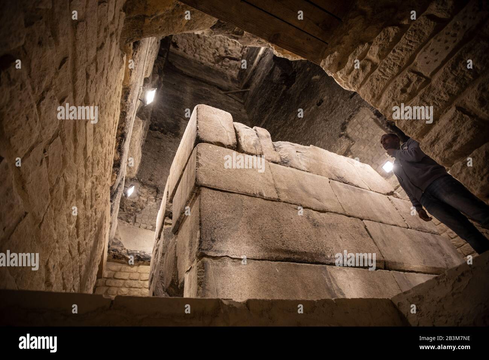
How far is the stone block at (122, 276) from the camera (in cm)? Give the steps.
Opposite edges: (113, 274), (128, 276)
True size ≈ 34.2 cm
Size in pixels = √((128 − 113)² + (276 − 274)²) = 15 px
Focal length ≈ 250 px
Distance from the camera = focal length × true size / size in pixels = 250 × 34.2 / 15 = 570.0 cm
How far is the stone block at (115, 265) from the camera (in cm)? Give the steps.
Opposite edges: (106, 265), (121, 267)
True size ≈ 35.5 cm
Size in pixels = √((121 − 106)² + (267 − 265)²) = 15 px
Distance from the camera = focal length × true size / size in pixels = 250 × 35.5 / 15 = 591.7 cm
